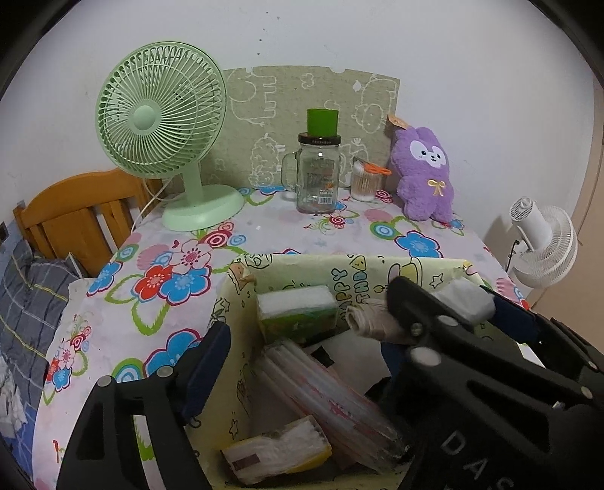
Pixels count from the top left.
1. Give the depth of the yellow cartoon-print box at pixel (242,298) relative to the camera. Give it in cm. Leave out the unit.
15.4
2. Checking: how far is point (227,146) from the green desk fan at pixel (162,113)? Give it in cm. Leave out the unit.
25.4
3. Let me know the depth of the white-and-green pack at pixel (298,309). Give it in cm. Leave out the unit.
15.0
4. please estimate depth for the flowered tablecloth at pixel (302,230)
Give it in cm. Leave out the unit.
37.3
5. Does the camera see the tissue pack at pixel (276,452) from a shorter distance than the green desk fan at pixel (162,113)? Yes or no?
Yes
